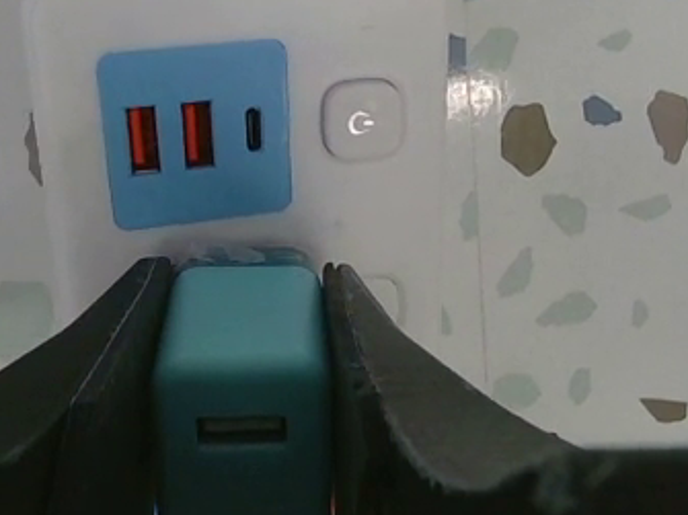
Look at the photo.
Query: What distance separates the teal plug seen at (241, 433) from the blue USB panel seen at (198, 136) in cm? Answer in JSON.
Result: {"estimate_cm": 5.4}
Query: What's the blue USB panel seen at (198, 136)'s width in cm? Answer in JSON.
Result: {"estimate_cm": 3.2}
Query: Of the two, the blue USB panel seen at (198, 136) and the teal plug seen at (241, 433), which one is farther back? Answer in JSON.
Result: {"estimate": "blue USB panel"}
